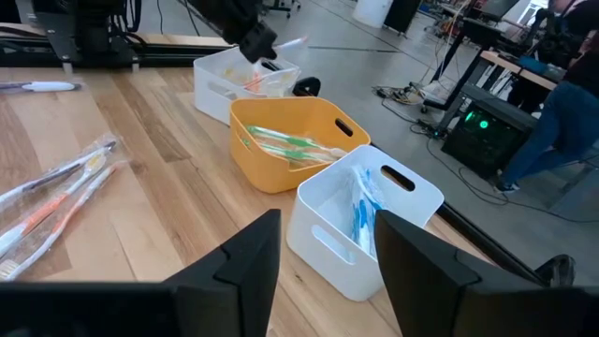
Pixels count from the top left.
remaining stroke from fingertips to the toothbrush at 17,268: 11.9cm.
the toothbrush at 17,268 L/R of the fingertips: Left.
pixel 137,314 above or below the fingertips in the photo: Below.
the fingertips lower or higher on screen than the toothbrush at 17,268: Higher.
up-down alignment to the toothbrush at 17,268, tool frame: 11.7cm down.
